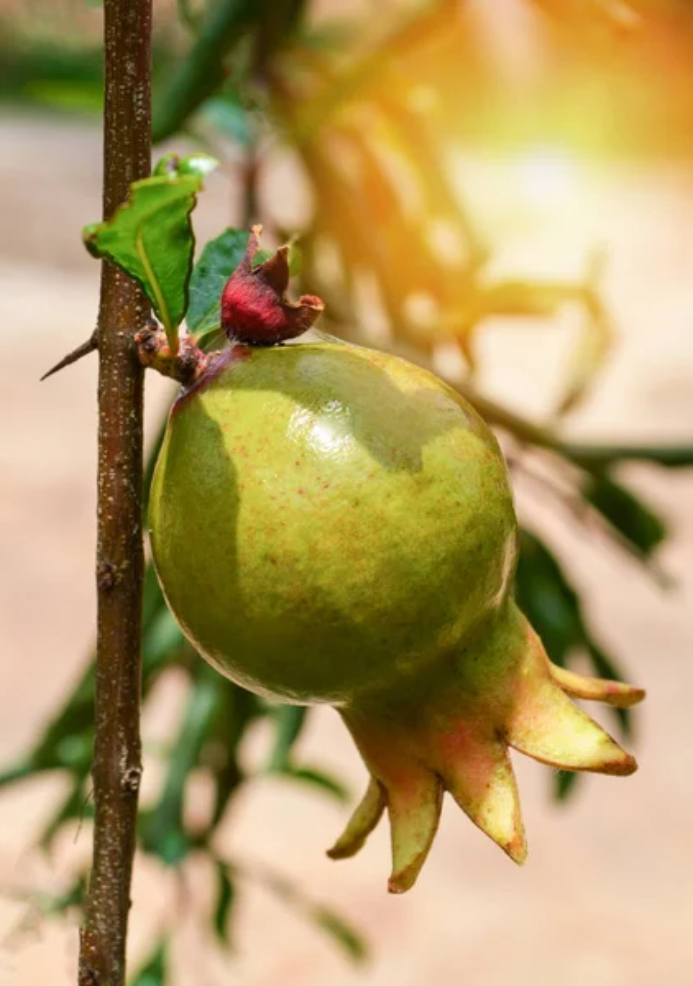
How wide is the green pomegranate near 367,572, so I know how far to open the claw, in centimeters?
roughly 5.2 centimeters
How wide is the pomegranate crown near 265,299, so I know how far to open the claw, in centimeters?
roughly 1.6 centimeters
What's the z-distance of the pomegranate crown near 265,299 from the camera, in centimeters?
roughly 33.7 centimeters
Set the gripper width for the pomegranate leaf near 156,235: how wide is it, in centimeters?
roughly 1.6 centimeters
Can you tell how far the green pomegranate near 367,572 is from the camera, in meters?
roughly 0.318 meters
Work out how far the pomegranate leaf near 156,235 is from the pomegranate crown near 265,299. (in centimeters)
roughly 2.5 centimeters
